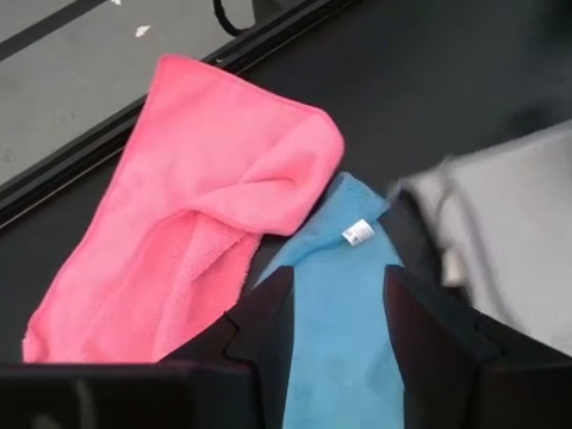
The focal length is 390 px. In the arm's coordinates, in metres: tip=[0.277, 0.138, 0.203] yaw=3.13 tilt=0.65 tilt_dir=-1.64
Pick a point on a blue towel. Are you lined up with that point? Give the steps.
Blue towel: at (331, 311)
Going straight down, the gripper lands at: (309, 316)
Gap right in the picture ≈ 0.017 m
Gap up in the picture ≈ 0.003 m
Picture right, in the arm's axes = (cos(yaw), sin(yaw)) = (cos(3.13), sin(3.13)) = (-1.000, 0.012)
Picture up, in the arm's axes = (-sin(yaw), cos(yaw)) = (-0.012, -1.000)
Move = gap right · picture right + gap up · picture up = 0.017 · (-1.000, 0.012) + 0.003 · (-0.012, -1.000) = (-0.017, -0.003) m
New position = tip + move = (0.277, 0.138) + (-0.017, -0.003) = (0.260, 0.135) m
Distance to move = √((-0.017)² + (-0.003)²) = 0.017 m
Lined up (within 0.02 m)? 0.017 < 0.02, so yes
